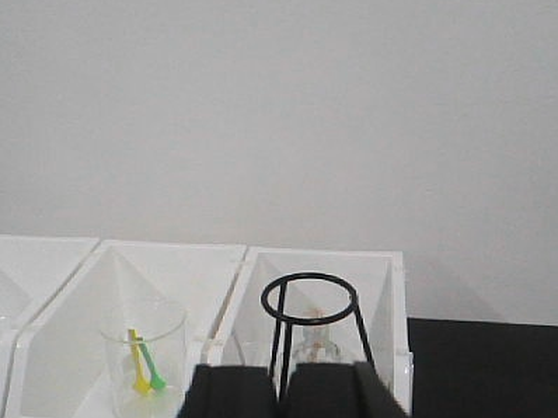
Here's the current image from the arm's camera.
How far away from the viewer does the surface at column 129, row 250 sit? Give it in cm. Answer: 72.9
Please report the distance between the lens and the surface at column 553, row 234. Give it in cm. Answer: 72.1
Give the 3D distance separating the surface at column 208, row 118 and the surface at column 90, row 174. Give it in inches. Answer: 6.0
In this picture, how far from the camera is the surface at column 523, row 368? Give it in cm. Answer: 69.3
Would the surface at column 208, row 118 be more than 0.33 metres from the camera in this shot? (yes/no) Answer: yes
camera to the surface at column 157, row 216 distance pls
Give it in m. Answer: 0.783
